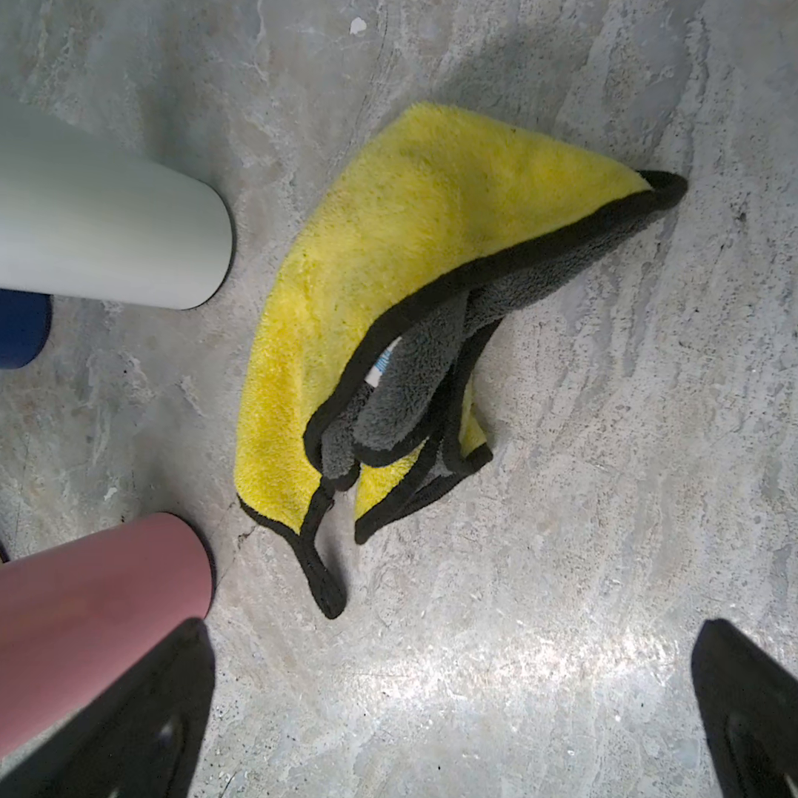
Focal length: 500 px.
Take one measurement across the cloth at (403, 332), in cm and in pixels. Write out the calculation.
Physical size ≈ 19.3 cm
Edge pixels: (262, 525), (546, 137)
Size in the image = √((546 − 262)² + (525 − 137)²) = 481 px
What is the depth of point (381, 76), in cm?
23.9
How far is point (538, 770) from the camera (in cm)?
21.9
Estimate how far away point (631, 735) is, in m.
0.207
